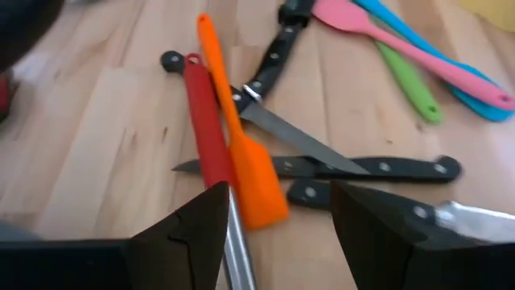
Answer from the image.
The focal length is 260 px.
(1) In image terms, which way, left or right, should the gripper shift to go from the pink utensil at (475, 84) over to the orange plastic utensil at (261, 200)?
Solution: Left.
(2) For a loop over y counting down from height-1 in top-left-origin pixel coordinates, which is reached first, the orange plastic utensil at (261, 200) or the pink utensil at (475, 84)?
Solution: The orange plastic utensil.
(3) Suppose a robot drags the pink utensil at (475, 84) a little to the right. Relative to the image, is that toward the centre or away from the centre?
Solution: Away from the centre.
